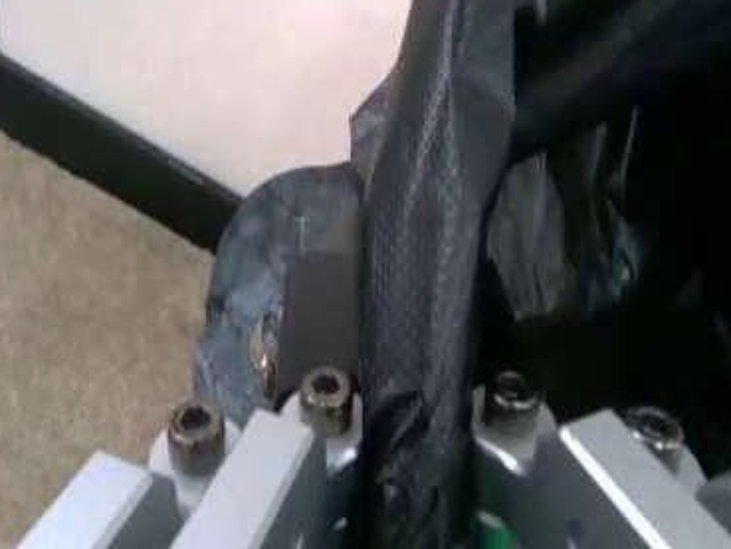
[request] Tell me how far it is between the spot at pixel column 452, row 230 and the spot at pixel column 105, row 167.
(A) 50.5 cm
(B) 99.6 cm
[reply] (A) 50.5 cm
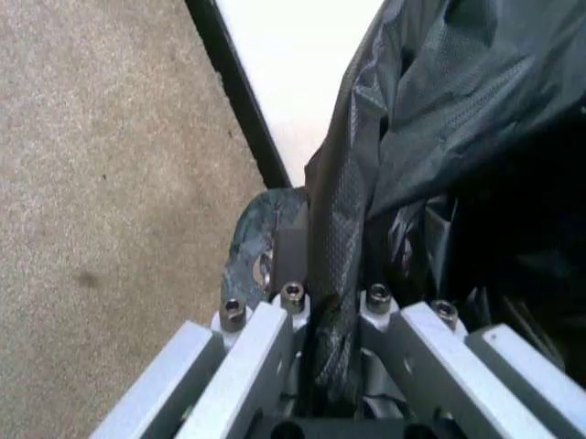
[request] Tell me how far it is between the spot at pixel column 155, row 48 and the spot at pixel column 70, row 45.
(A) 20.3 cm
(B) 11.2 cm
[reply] (B) 11.2 cm
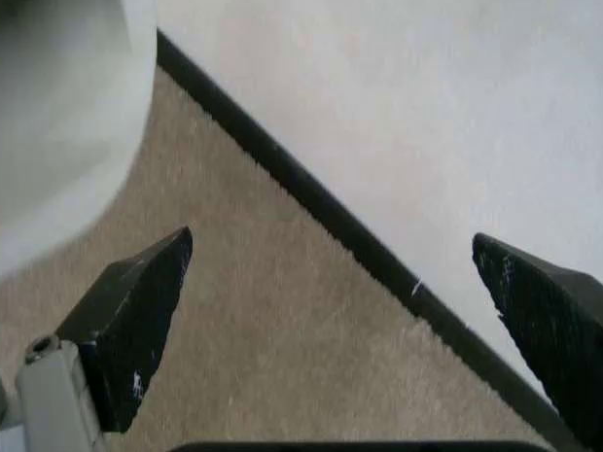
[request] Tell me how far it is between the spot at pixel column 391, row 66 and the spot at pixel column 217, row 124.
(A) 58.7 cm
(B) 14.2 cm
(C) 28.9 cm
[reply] (C) 28.9 cm
